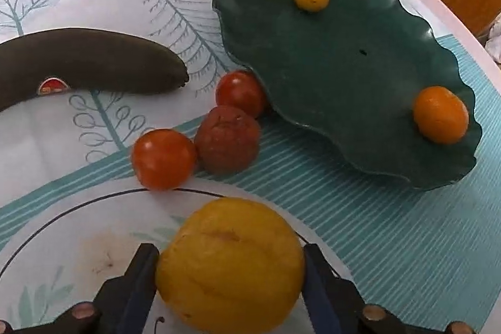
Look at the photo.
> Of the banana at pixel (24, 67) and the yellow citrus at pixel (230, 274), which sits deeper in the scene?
banana
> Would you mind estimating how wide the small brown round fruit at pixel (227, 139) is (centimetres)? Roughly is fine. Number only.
3
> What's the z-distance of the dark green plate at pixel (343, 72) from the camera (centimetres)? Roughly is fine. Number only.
20
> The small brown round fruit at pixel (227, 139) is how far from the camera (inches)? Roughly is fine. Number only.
5
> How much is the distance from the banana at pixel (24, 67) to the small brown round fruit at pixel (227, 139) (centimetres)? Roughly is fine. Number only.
11
